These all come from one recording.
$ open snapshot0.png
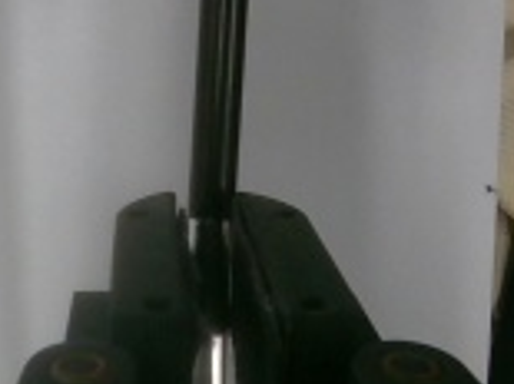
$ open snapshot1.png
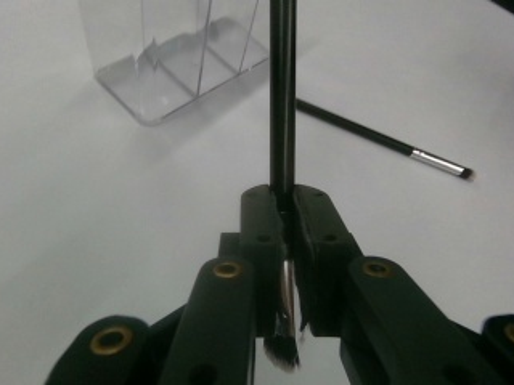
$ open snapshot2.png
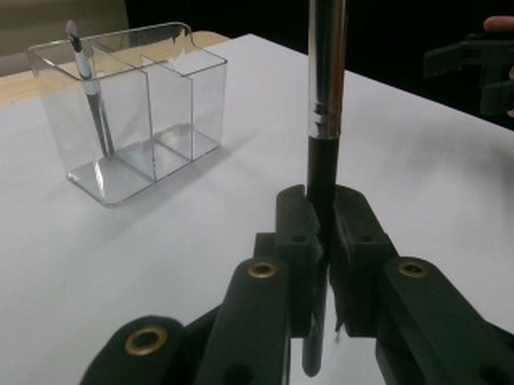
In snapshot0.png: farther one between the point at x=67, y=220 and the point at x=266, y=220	point at x=67, y=220
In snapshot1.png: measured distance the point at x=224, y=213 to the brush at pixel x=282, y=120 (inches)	5.0
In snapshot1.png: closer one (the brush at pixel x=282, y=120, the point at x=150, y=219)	brush at pixel x=282, y=120
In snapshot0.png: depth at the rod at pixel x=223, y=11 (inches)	3.9
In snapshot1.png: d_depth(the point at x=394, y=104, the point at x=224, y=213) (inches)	3.3
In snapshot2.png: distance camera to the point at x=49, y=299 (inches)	8.3
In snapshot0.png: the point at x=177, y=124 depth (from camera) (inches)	6.5
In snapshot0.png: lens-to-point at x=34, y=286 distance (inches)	6.0
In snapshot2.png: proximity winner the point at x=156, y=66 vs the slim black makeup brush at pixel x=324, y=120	slim black makeup brush at pixel x=324, y=120
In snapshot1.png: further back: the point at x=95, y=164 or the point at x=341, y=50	point at x=341, y=50
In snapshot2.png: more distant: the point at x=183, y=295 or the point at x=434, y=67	point at x=434, y=67
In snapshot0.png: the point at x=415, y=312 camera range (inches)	7.1
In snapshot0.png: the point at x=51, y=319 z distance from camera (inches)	6.0
